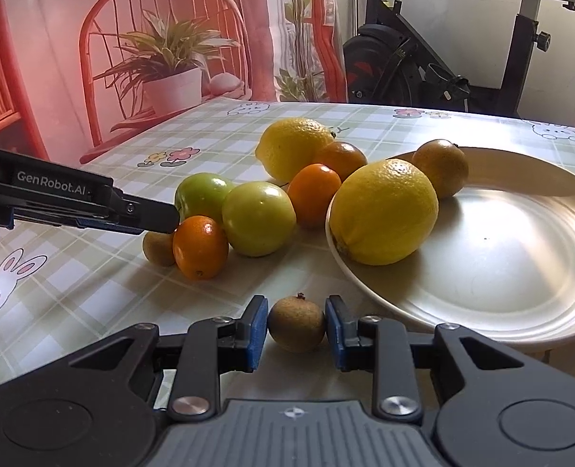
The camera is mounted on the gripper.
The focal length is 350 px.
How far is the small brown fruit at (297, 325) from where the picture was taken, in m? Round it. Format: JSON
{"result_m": 0.13}
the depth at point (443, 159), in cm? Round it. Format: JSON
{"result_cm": 21}
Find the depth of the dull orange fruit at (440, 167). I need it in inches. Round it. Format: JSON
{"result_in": 8}
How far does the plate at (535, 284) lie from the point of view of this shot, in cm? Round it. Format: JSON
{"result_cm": 15}
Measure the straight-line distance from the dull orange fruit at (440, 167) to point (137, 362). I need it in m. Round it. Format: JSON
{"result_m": 0.21}
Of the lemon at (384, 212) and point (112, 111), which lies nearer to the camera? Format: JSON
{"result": "lemon at (384, 212)"}
